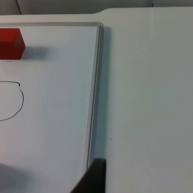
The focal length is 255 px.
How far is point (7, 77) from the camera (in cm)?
54.1
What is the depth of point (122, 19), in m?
0.681
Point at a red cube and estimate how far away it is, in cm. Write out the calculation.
Pixel: (8, 43)
Endpoints: (7, 28), (7, 59)
Apparent size = 59 - 28 = 31 px
True size ≈ 6.7 cm
Depth = focal length × true size / apparent size = 255 × 6.7 / 31 = 55.1 cm
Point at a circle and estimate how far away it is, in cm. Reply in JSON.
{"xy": [3, 101], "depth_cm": 49.8}
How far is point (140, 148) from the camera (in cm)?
42.8
